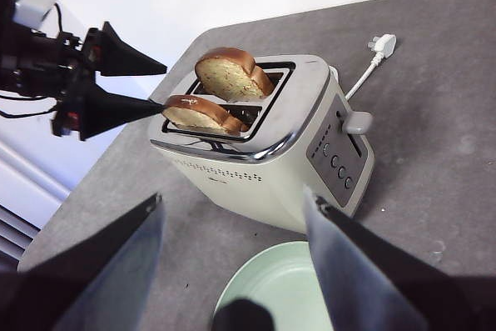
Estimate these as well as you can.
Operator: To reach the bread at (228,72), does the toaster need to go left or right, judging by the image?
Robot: left
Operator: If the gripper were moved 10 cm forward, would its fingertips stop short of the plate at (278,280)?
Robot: Yes
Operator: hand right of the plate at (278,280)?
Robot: No
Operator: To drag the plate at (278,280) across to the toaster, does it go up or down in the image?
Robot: up
